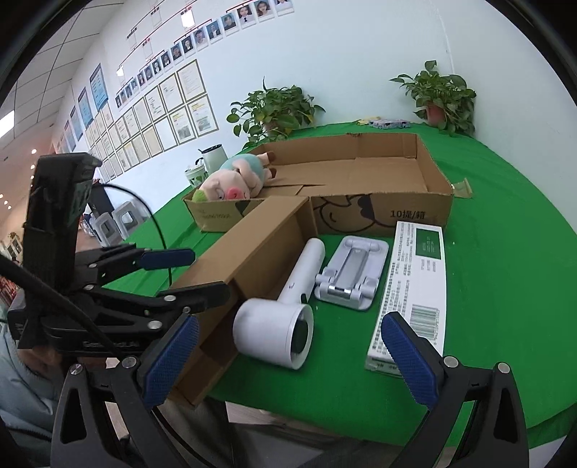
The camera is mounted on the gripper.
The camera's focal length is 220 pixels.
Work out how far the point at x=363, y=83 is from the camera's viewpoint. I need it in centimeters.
101.4 cm
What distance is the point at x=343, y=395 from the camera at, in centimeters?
16.8 cm
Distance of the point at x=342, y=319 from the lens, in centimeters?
23.2 cm
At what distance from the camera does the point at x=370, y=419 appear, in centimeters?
14.1 cm
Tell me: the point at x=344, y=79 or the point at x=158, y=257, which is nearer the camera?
The point at x=158, y=257
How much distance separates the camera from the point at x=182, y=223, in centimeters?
53.1 cm
